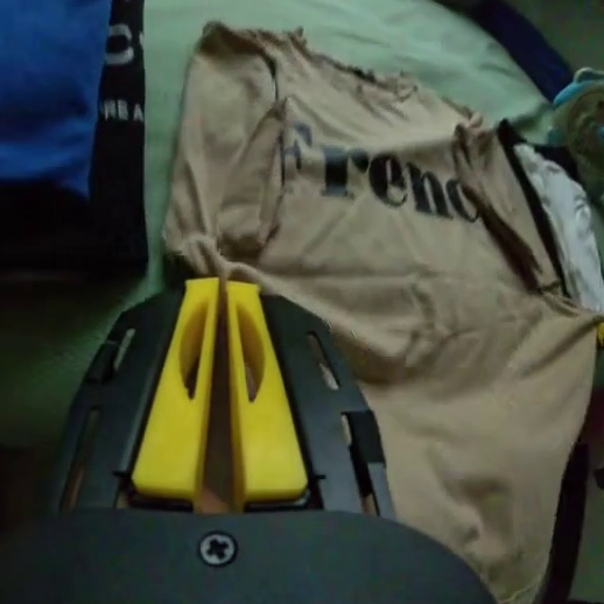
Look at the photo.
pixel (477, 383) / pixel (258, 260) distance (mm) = 282
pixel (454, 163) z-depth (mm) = 466
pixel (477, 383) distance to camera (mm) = 354
